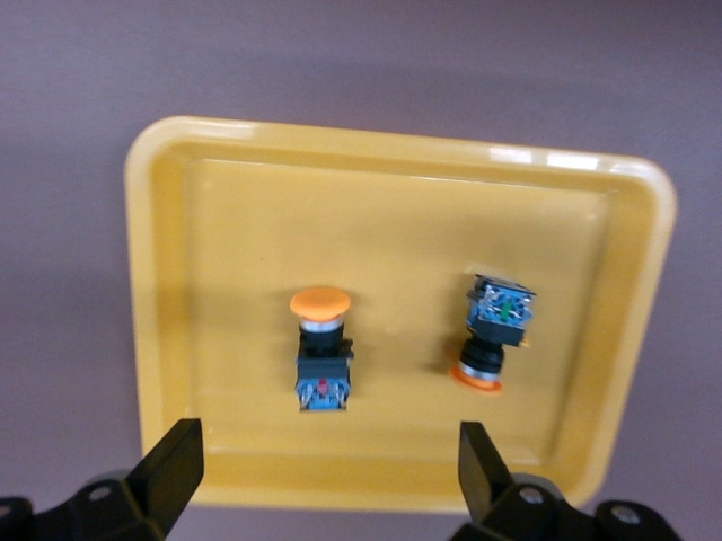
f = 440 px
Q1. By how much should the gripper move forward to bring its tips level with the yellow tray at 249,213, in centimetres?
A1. about 13.3 centimetres

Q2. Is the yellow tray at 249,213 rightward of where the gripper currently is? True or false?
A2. false

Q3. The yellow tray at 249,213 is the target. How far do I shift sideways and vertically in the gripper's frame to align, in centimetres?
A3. left 6.3 centimetres, then up 8.3 centimetres

